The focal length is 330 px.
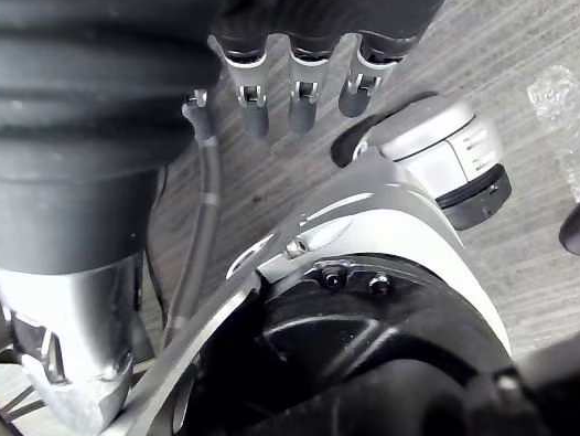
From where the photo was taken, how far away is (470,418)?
2.32 inches

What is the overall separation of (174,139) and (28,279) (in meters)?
0.043

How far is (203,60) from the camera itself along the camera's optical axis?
0.215 feet

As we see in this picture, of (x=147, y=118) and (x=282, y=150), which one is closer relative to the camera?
(x=147, y=118)

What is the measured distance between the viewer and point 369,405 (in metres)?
0.064

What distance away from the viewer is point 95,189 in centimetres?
6.0

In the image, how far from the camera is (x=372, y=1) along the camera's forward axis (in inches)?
4.09

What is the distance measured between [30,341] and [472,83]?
0.621 meters

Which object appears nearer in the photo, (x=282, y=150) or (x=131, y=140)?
(x=131, y=140)

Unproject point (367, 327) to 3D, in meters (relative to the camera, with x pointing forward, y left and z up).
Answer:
(0.106, -0.024, -0.034)

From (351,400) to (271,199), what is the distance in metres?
0.666

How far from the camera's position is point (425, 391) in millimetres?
69

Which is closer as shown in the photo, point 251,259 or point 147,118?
point 147,118

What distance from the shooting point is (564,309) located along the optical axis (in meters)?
0.614

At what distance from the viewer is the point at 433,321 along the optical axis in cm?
11.0

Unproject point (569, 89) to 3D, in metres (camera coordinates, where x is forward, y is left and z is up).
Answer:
(0.503, -0.395, 0.182)

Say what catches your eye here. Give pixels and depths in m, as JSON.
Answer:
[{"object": "dark floor", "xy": [535, 42], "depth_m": 0.495}]

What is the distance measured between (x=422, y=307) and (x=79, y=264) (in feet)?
0.333
